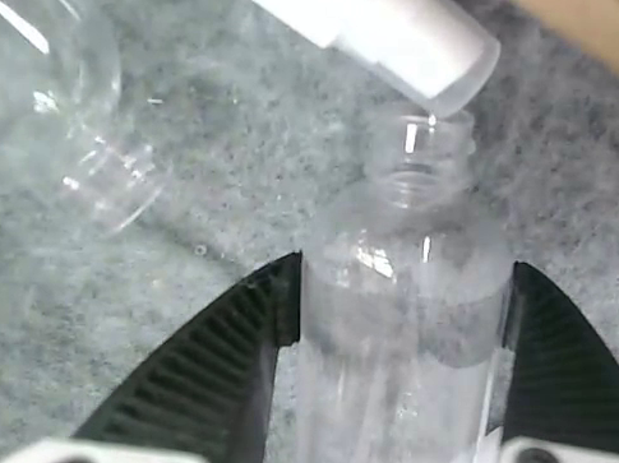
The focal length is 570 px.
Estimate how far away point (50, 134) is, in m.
0.12
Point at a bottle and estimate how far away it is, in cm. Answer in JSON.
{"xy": [409, 267], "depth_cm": 11.5}
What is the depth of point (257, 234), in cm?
13.2
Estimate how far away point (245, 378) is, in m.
0.10
